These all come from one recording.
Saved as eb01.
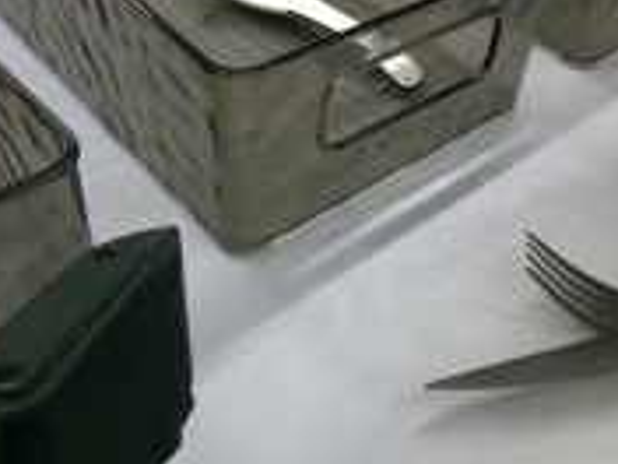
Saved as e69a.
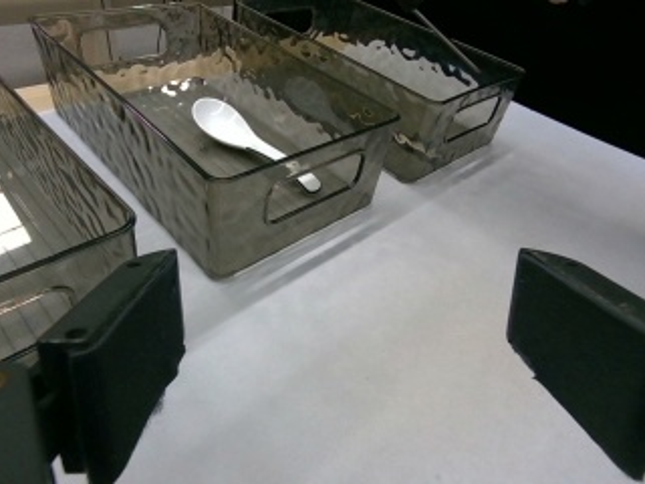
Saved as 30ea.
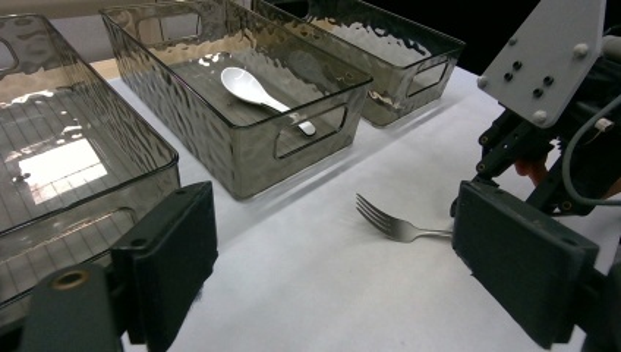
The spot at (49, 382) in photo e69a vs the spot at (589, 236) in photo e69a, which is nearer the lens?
the spot at (49, 382) in photo e69a
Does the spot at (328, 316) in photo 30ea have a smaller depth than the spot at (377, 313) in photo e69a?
yes
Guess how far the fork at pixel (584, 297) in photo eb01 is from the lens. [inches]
approximately 9.8 inches
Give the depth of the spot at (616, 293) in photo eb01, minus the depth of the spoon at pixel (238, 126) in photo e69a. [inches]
-4.8 inches
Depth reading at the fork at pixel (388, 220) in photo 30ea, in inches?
approximately 10.5 inches
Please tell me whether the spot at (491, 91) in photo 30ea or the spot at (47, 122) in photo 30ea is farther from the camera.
the spot at (47, 122) in photo 30ea
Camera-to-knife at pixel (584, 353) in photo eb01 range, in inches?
approximately 9.2 inches
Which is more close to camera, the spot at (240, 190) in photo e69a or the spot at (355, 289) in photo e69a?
the spot at (240, 190) in photo e69a
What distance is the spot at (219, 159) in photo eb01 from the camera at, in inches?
approximately 9.3 inches
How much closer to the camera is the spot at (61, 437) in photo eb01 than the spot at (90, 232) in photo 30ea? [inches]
5.8 inches
